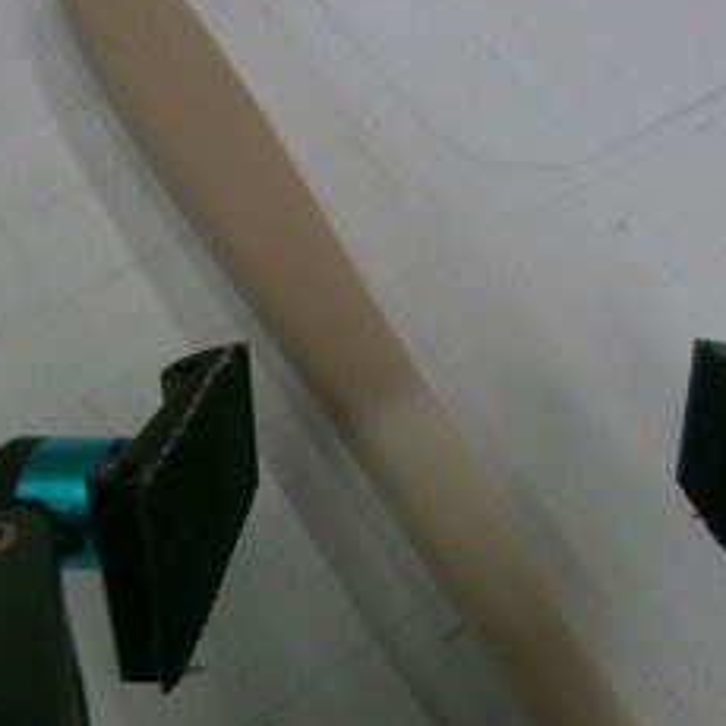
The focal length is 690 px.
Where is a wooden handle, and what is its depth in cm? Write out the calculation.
Location: (181, 102)
Opposite edges: (309, 388), (393, 332)
Size in pixels = sqrt((393 - 309)^2 + (388 - 332)^2) = 101 px
Actual size: about 1.8 cm
Distance = focal length * actual size / size in pixels = 690 * 1.8 / 101 = 12.3 cm
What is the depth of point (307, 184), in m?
0.135
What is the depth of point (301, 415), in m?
0.119
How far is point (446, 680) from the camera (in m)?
0.107
